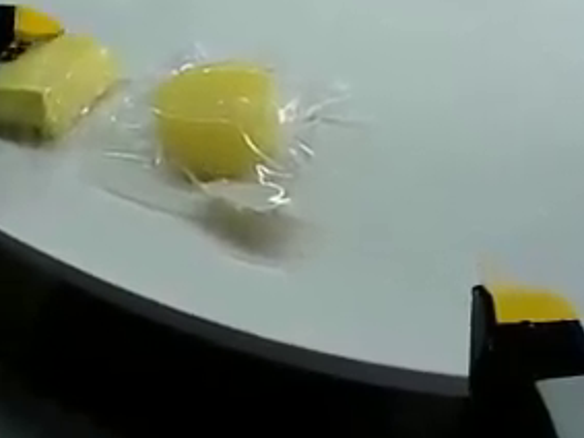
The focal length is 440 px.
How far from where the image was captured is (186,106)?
244 mm

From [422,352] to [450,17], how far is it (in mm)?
382

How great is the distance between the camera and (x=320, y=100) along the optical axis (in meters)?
0.31

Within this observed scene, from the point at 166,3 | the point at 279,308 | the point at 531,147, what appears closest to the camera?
the point at 279,308

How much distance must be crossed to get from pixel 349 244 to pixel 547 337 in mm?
144

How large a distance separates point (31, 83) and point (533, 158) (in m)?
0.36

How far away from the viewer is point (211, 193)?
0.812 feet

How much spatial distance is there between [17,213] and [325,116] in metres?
0.21

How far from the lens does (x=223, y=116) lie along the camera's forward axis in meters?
0.23

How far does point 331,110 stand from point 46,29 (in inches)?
9.71

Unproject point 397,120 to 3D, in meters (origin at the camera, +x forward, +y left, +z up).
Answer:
(0.295, -0.075, 0.066)

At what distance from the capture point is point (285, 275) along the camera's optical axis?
0.21 m

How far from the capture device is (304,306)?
0.20 metres

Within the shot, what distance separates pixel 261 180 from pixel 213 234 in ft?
0.15

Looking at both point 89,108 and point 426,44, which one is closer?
point 89,108

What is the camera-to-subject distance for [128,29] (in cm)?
41.0

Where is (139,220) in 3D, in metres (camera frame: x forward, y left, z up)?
(0.232, 0.084, -0.003)

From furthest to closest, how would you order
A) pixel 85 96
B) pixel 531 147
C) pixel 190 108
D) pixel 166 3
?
1. pixel 166 3
2. pixel 85 96
3. pixel 531 147
4. pixel 190 108

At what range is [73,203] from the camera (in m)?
0.24

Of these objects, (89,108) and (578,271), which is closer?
(578,271)

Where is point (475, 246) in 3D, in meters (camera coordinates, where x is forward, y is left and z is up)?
(0.219, -0.097, -0.019)

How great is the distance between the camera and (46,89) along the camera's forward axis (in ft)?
0.85

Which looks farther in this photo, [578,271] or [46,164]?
[46,164]
